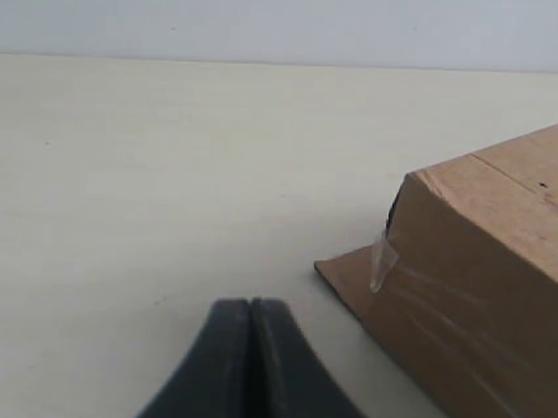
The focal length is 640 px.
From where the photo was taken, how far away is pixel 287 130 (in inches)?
21.93

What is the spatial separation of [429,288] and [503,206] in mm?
53

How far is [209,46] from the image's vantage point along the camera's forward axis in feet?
2.145

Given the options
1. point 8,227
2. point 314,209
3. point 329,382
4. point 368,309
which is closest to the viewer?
point 329,382

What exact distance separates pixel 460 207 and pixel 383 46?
0.418 meters

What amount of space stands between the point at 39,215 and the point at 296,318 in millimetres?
191

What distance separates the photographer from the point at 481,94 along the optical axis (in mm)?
651

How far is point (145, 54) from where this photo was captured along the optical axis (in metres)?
0.651

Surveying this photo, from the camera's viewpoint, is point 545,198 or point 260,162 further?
point 260,162

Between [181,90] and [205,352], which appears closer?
[205,352]

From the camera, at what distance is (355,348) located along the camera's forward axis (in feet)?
1.189

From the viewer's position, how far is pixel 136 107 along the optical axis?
1.864 feet

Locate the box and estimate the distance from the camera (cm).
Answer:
(526, 309), 27.5 cm

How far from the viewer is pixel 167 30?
63.7cm

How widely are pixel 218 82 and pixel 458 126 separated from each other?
0.230 m

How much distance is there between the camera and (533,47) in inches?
27.31

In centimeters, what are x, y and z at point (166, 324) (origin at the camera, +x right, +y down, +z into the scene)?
(-6.4, 6.5, 36.3)

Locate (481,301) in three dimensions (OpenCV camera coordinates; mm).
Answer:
(89, 41, 293)
